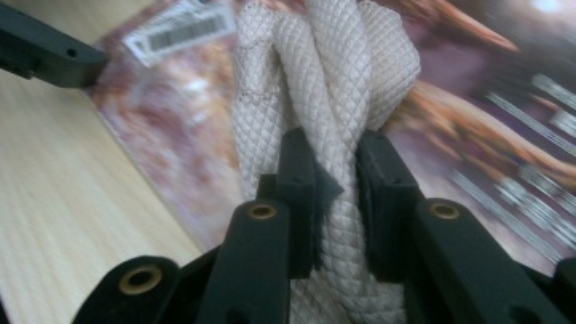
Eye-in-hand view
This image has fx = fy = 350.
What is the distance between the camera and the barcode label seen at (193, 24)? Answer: 14.4 centimeters.
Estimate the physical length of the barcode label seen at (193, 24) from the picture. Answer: 4.5 centimeters.
